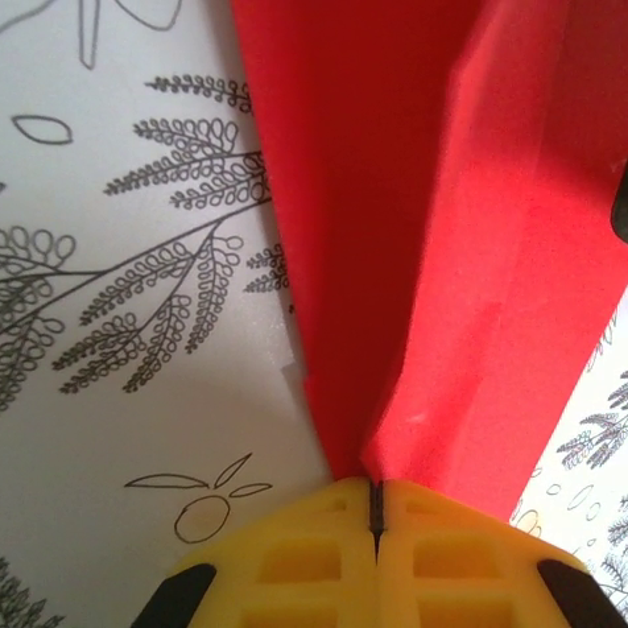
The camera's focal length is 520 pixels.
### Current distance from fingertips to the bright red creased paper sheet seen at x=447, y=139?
about 2.5 in

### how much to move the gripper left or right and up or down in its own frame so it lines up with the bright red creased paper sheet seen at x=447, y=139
right by 0.4 in, then up by 2.4 in

